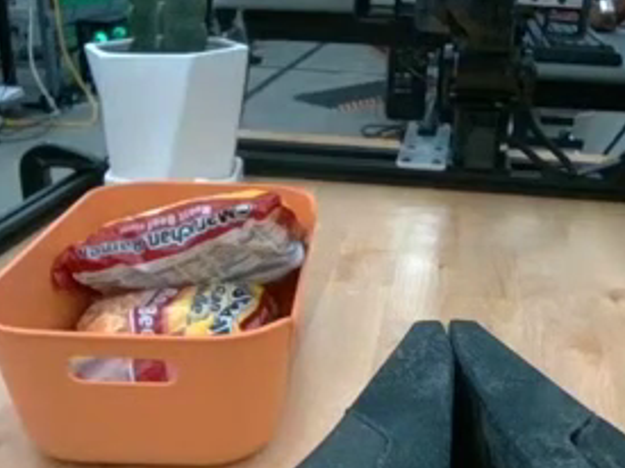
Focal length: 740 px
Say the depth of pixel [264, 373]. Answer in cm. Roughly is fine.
33 cm

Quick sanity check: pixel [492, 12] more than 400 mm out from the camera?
yes

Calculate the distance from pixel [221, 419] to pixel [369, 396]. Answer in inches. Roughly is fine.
10 in

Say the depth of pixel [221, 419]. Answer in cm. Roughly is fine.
33 cm

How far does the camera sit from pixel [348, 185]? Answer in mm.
756 mm

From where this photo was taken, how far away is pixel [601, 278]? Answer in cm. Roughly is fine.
55 cm

